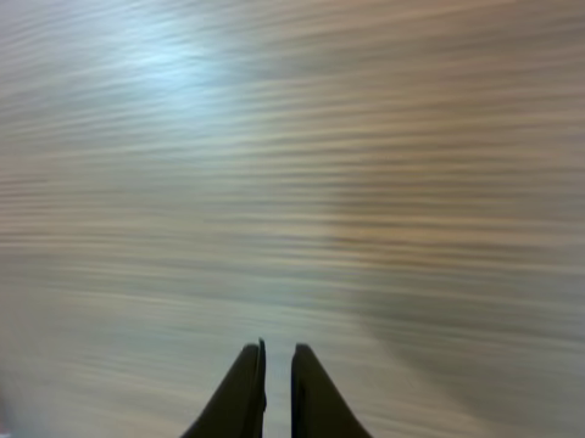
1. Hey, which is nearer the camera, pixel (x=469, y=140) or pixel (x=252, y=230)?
Pixel (x=469, y=140).
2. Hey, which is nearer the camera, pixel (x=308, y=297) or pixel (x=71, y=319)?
Pixel (x=308, y=297).
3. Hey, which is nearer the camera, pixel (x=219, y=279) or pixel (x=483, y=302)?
Pixel (x=483, y=302).
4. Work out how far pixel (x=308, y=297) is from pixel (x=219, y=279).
3.1 centimeters.
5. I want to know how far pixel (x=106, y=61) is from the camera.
11.8 centimeters.
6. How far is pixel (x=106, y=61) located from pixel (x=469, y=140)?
10.5 centimeters.
